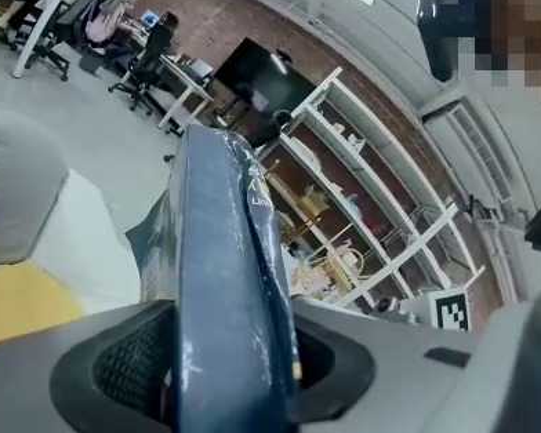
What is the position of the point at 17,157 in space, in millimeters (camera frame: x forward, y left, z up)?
(193, 458, 100)

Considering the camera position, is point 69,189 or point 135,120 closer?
point 69,189

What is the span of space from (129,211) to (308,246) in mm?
2326

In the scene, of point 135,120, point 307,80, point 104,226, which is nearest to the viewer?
point 104,226

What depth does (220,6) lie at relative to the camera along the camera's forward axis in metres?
2.44

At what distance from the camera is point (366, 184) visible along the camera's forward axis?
8.439 ft

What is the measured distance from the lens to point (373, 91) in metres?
2.53

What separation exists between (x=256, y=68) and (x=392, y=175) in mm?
2173

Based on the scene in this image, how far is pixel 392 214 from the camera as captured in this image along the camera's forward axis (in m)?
2.47

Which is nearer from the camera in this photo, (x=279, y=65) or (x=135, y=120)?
(x=135, y=120)

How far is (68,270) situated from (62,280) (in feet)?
0.10

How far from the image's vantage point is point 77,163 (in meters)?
0.79

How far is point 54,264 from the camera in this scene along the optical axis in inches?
12.53

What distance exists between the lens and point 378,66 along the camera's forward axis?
257.9 centimetres

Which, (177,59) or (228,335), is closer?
(228,335)

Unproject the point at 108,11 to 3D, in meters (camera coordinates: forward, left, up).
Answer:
(0.830, 1.129, 1.616)

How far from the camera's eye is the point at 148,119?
2.13 m

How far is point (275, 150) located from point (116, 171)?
2.08 metres

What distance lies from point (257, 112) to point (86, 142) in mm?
1917

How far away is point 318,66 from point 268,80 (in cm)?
85.7

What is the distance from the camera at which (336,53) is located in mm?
2471

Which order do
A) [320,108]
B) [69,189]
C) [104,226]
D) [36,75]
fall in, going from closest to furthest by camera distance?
[69,189], [104,226], [36,75], [320,108]

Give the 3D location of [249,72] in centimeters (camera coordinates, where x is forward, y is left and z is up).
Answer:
(225.9, 17.3, 178.3)
